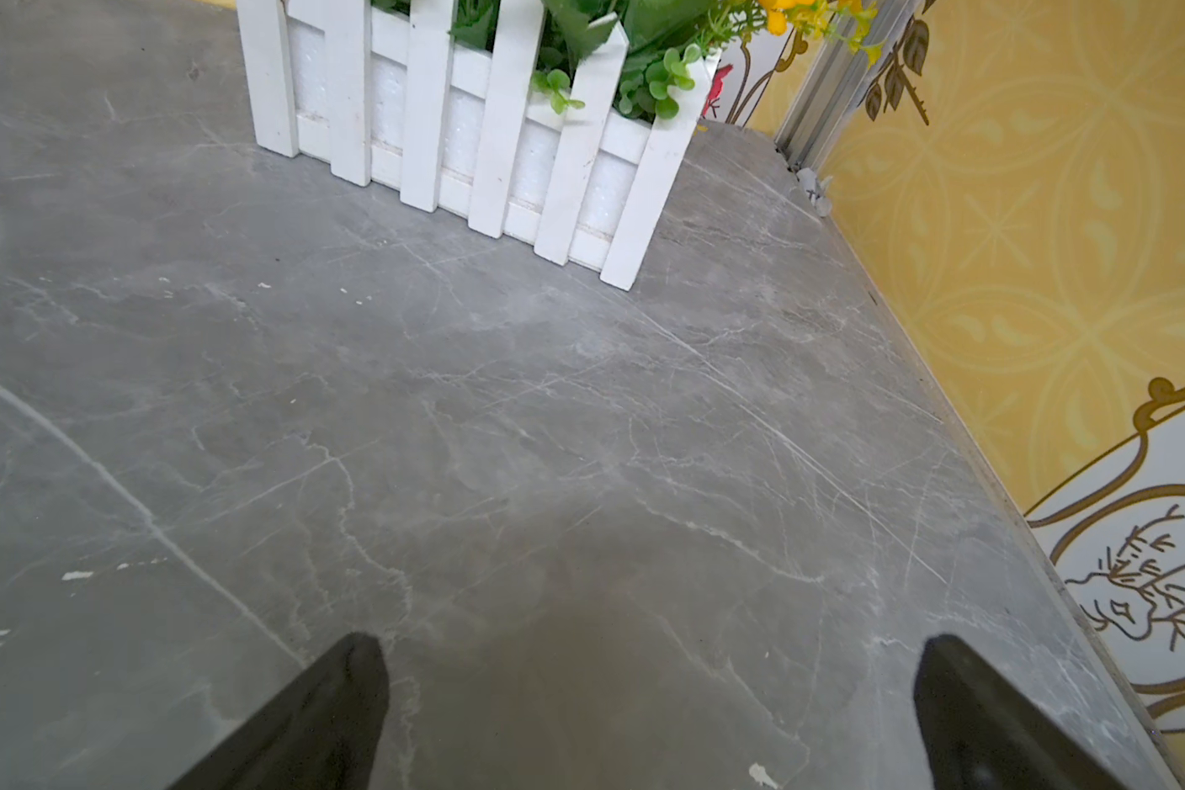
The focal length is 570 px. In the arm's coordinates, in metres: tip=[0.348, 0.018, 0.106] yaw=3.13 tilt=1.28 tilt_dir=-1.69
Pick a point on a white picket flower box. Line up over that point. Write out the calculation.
White picket flower box: at (464, 131)
Going straight down, the gripper lands at: (527, 788)
Offset right in the image ≈ -0.077 m
Offset up in the image ≈ 0.232 m
Image right, in the arm's axes = (cos(yaw), sin(yaw)) = (cos(3.13), sin(3.13)) = (-1.000, 0.012)
Image up, in the arm's axes = (-sin(yaw), cos(yaw)) = (-0.012, -1.000)
Move = offset right · image right + offset up · image up = -0.077 · (-1.000, 0.012) + 0.232 · (-0.012, -1.000) = (0.074, -0.233) m
Target = tip + move = (0.348, 0.018) + (0.074, -0.233) = (0.422, -0.215) m
Distance to move = √(0.074² + (-0.233)²) = 0.244 m
Lined up before the move (within 0.02 m)? 0.244 ≥ 0.02, so no
